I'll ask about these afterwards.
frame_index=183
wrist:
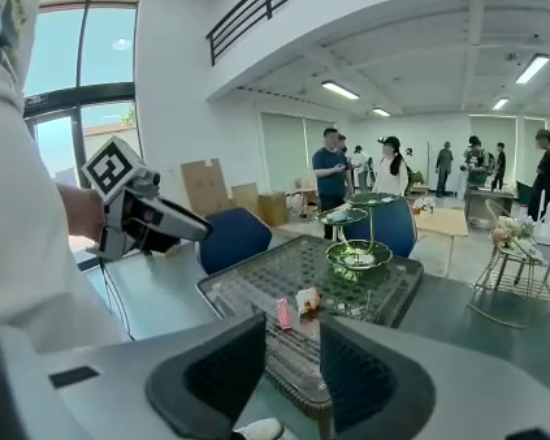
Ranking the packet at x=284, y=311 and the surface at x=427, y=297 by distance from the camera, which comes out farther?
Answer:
the surface at x=427, y=297
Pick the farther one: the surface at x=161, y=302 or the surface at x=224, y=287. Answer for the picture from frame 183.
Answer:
the surface at x=161, y=302
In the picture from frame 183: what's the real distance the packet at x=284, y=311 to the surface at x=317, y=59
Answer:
about 3.04 metres
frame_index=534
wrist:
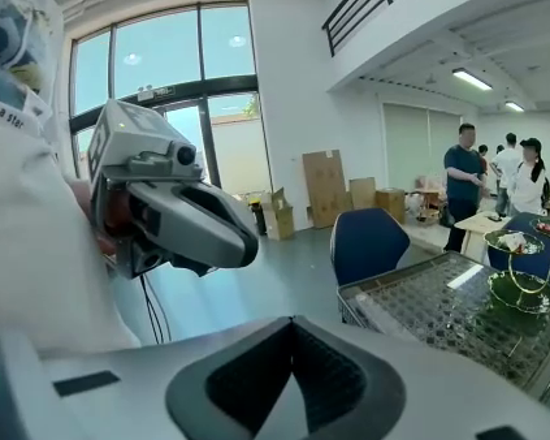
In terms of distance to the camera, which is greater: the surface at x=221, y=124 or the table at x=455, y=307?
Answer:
the surface at x=221, y=124
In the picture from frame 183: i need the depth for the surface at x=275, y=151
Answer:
about 4.57 metres
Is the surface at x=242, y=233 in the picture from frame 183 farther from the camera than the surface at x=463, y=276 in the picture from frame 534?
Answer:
yes
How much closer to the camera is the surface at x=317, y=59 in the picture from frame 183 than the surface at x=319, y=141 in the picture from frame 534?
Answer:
1.04 metres
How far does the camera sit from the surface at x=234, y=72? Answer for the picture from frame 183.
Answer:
about 2.45 metres
